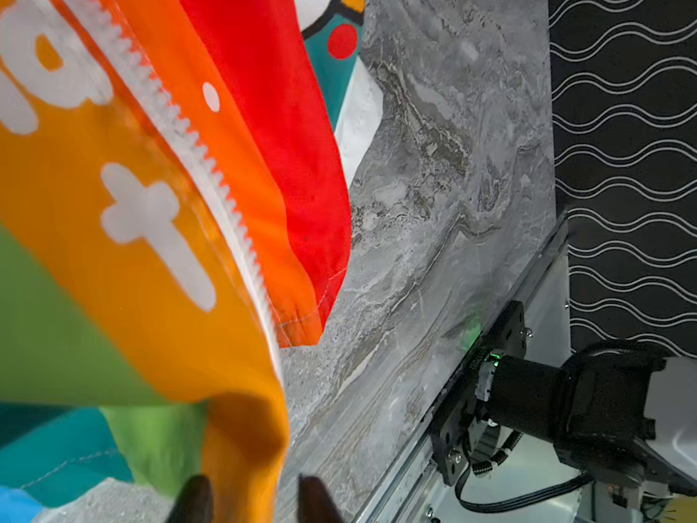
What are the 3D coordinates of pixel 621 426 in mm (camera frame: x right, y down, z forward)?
(191, 112, 355)

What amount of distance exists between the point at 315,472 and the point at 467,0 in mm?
354

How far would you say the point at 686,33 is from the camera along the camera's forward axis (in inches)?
20.11

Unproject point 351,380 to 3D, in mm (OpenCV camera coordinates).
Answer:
(-1, 74, 288)

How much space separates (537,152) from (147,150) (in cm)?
51.9

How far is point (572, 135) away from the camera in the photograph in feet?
2.003

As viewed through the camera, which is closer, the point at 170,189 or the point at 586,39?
the point at 170,189

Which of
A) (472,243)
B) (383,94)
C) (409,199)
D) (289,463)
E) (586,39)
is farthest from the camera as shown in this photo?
(586,39)

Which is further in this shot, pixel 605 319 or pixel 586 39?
pixel 605 319

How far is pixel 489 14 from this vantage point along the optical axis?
0.399 m

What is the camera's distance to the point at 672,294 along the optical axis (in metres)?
0.628

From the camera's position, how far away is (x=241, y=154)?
0.428 feet

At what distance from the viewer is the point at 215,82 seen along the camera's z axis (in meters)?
0.119

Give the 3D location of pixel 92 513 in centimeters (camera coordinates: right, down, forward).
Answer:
(-10.3, 9.6, 15.2)

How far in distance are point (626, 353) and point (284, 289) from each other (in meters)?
0.343

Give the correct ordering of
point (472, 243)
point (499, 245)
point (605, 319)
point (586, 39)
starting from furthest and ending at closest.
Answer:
point (605, 319) > point (586, 39) > point (499, 245) > point (472, 243)

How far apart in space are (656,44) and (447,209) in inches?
13.22

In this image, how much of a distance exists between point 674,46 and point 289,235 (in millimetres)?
544

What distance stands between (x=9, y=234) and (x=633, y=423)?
40.0cm

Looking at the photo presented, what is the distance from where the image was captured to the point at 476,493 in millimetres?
467

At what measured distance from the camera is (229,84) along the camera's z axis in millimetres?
126

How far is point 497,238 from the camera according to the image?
465 mm

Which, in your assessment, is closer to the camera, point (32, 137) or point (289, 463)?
point (32, 137)
